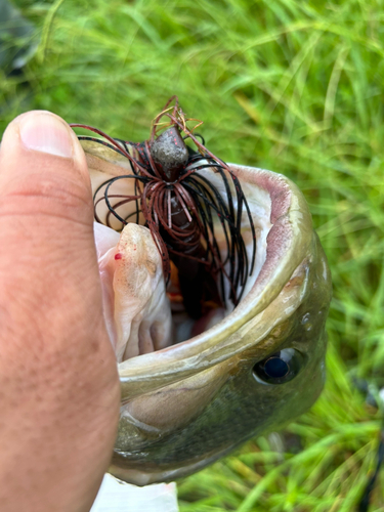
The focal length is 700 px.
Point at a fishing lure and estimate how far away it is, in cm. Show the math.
Location: (183, 209)
Edges: (144, 141), (237, 303)
Size in the image = √((237 - 144)² + (303 - 141)²) = 187 px
Actual size ≈ 5.3 cm
Distance = focal length × actual size / size in the image = 700 × 5.3 / 187 = 19.8 cm
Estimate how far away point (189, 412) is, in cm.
19.5
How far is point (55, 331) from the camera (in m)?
0.156
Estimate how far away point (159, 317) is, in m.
0.204
